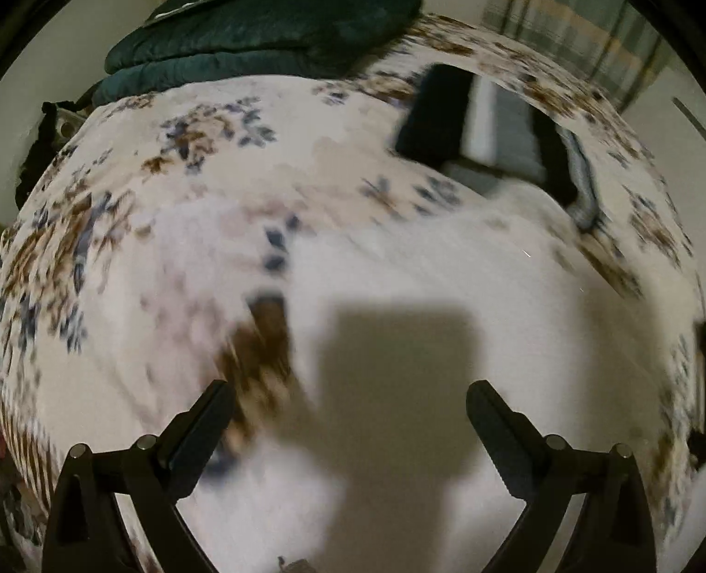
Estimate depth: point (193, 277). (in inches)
9.8 in.

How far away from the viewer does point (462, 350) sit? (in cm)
23.1 cm.

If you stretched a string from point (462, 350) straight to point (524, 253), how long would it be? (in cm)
14.3 cm.

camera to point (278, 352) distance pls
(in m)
0.222 m.

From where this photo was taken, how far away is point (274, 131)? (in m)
0.340 m.

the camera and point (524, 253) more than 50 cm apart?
Nope.

